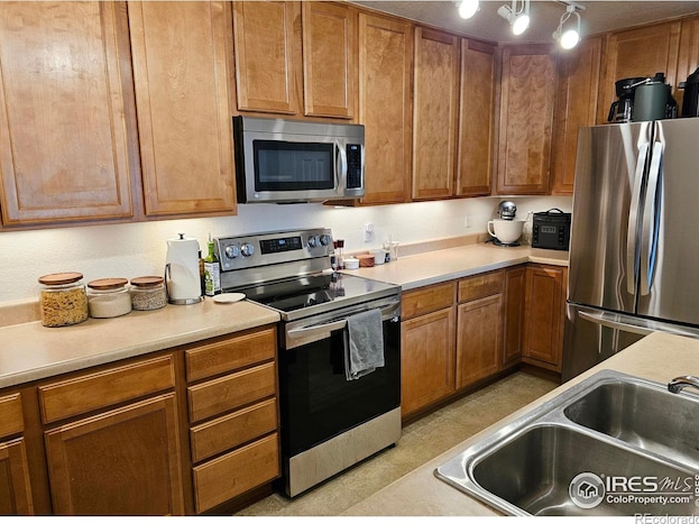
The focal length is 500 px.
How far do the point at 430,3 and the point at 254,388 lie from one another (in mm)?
2267

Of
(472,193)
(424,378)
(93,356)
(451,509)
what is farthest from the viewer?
(472,193)

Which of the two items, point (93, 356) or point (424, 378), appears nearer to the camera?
point (93, 356)

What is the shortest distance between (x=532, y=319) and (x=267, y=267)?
2017mm

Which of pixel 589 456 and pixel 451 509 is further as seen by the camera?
pixel 589 456

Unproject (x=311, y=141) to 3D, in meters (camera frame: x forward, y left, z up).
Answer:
(2.55, 0.20, 0.62)

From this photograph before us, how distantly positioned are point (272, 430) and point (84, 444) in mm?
770

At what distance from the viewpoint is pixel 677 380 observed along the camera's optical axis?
1.15 m

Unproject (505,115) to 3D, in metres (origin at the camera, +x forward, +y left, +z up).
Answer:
(3.71, -1.16, 1.10)

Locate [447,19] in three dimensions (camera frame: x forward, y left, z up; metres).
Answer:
(3.06, -0.60, 1.49)

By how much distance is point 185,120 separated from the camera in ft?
7.10

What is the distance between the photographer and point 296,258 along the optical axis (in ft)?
9.39

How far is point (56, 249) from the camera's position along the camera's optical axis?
2.16 metres

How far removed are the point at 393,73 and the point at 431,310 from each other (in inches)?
56.4

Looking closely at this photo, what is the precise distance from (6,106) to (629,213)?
2.99 metres

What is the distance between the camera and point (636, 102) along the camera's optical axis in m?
2.93

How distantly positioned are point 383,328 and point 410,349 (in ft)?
1.21

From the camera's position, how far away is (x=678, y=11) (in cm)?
298

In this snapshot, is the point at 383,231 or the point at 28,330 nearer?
the point at 28,330

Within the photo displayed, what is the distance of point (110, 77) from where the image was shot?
195cm

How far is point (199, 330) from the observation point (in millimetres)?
1956

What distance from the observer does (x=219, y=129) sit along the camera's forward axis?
227 centimetres

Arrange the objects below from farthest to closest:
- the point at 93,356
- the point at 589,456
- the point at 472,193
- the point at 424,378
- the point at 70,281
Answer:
the point at 472,193
the point at 424,378
the point at 70,281
the point at 93,356
the point at 589,456
